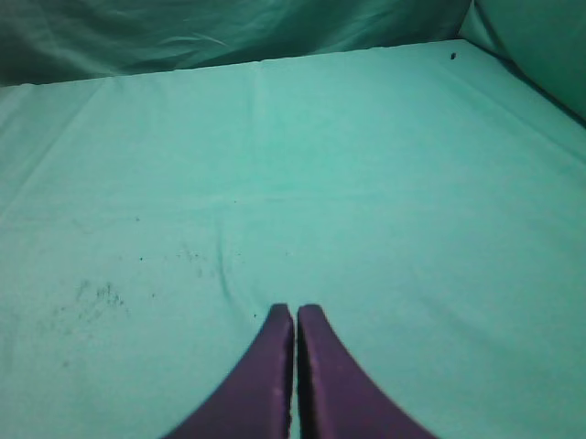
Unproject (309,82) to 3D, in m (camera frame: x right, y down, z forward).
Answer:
(0.018, -0.157, 0.584)

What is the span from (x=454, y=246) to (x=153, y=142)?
33.5cm

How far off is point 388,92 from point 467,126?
115 mm

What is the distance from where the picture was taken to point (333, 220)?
361 mm

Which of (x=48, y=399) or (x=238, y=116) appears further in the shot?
(x=238, y=116)

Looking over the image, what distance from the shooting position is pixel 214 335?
28.3cm

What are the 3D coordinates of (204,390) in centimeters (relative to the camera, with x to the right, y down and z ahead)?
(-5.1, 10.5, 25.4)

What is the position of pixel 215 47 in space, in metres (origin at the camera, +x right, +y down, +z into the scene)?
(-0.120, -0.237, 0.684)

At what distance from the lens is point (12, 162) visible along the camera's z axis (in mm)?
493

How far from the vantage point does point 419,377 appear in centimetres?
24.8

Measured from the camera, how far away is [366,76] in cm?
58.3

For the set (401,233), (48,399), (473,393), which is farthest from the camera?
(401,233)

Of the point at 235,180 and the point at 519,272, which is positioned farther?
the point at 235,180

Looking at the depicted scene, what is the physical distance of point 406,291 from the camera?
296mm

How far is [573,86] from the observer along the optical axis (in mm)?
452

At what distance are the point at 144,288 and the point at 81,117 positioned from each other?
338mm

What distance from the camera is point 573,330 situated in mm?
261

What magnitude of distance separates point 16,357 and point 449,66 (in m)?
0.552

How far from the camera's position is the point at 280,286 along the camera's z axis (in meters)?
0.309

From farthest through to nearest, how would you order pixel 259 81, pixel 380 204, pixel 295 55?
pixel 295 55 > pixel 259 81 > pixel 380 204

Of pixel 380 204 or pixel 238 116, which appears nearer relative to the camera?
pixel 380 204

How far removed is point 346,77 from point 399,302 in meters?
0.374

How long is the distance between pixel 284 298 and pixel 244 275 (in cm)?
3.7
